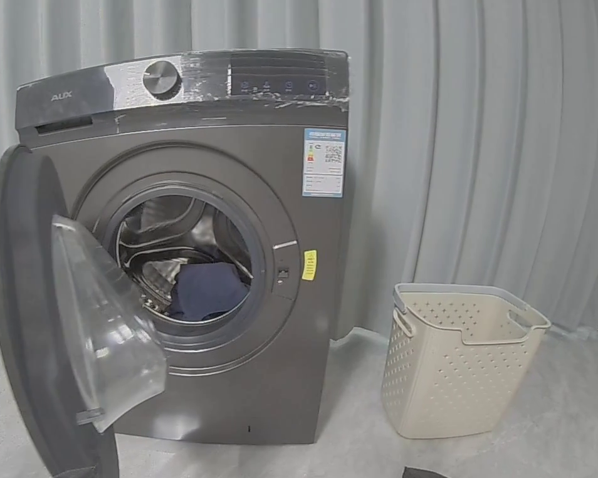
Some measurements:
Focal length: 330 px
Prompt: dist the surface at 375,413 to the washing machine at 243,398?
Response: 43.3 cm.

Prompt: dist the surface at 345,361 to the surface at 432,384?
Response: 44.1 cm.

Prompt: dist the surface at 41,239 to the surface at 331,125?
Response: 44.6 cm.

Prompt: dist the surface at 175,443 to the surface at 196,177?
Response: 64.5 cm.

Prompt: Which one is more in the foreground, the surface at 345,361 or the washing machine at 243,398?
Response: The washing machine at 243,398.

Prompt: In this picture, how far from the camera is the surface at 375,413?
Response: 85.6 cm.

